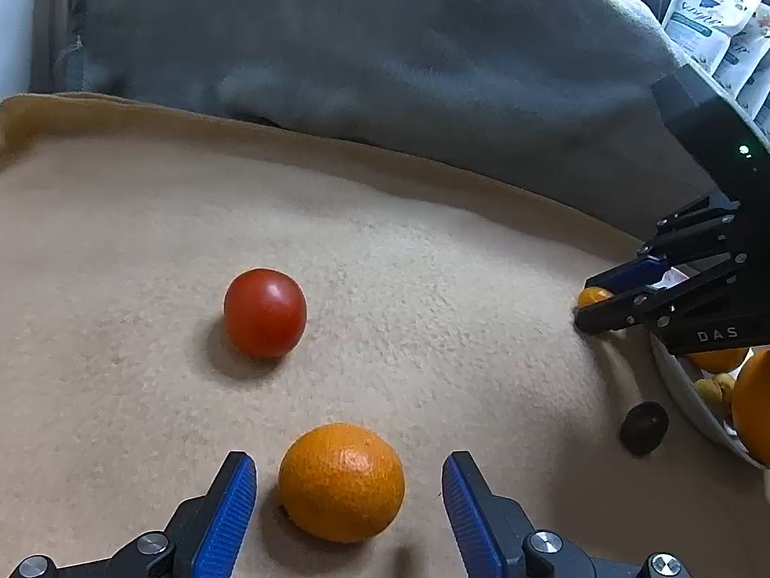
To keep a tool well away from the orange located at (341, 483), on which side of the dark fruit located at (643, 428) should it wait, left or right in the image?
right
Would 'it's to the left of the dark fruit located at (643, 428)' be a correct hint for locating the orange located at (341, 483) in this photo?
yes
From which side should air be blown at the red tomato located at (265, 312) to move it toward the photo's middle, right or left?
left
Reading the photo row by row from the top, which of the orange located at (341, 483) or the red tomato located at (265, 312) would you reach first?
the red tomato
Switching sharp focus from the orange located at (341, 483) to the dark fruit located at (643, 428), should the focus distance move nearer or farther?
farther
